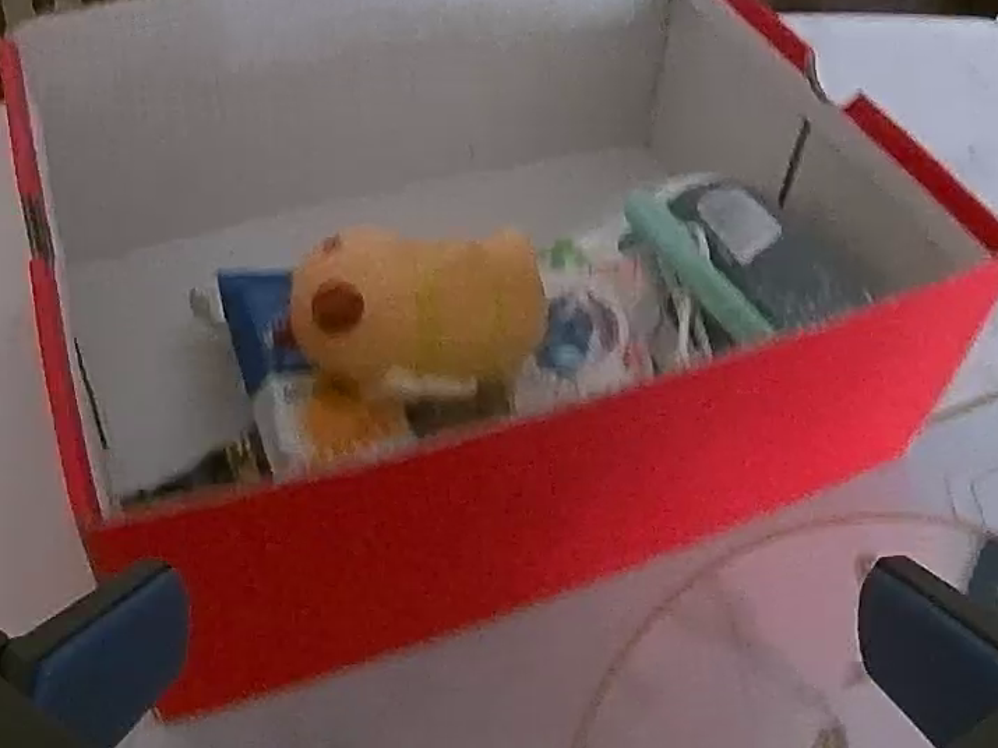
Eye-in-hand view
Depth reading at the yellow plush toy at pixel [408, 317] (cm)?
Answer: ~27.1 centimetres
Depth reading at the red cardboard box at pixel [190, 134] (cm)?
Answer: ~38.0 centimetres
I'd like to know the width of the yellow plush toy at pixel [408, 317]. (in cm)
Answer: ~4.2 centimetres
